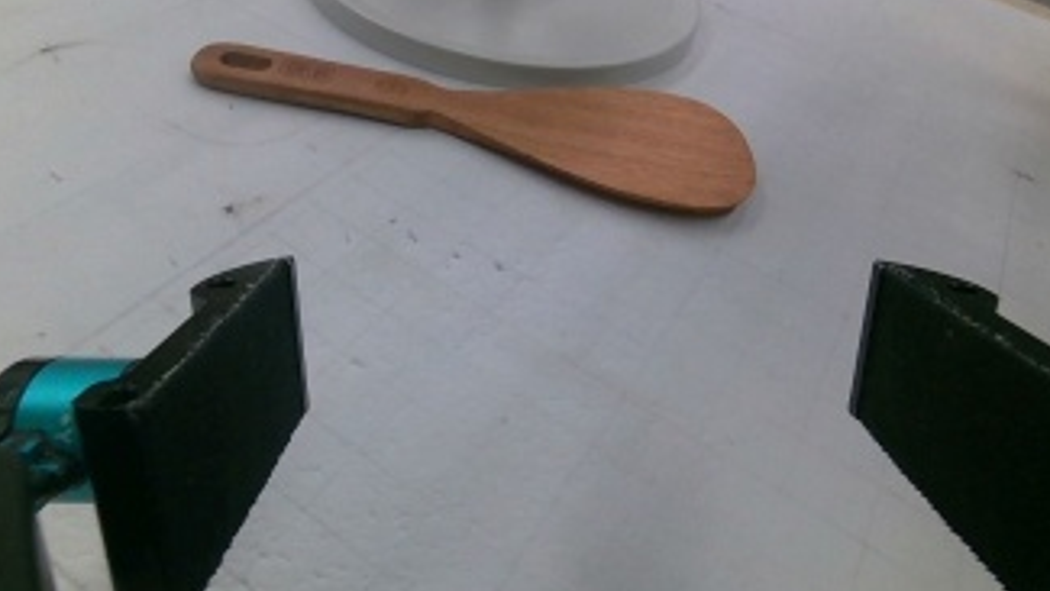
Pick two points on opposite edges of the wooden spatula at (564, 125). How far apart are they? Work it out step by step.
Actual size ≈ 20.9 cm
Endpoints: (243, 45), (754, 173)
Size in the image = √((754 - 243)² + (173 - 45)²) = 527 px
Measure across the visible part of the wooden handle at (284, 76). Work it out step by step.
Actual size ≈ 9.3 cm
Endpoints: (195, 60), (434, 105)
Size in the image = √((434 - 195)² + (105 - 60)²) = 243 px
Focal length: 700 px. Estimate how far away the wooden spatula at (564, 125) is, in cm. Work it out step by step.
Depth = focal length × actual size / size in the image = 700 × 20.9 / 527 = 27.8 cm
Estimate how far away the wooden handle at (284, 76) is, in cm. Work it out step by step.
Depth = focal length × actual size / size in the image = 700 × 9.3 / 243 = 26.8 cm
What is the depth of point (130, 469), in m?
0.064
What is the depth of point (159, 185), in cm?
23.0
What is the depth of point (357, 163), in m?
0.254
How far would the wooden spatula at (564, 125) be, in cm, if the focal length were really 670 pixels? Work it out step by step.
Depth = focal length × actual size / size in the image = 670 × 20.9 / 527 = 26.6 cm
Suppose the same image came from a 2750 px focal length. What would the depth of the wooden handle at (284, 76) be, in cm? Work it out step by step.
Depth = focal length × actual size / size in the image = 2750 × 9.3 / 243 = 105.2 cm
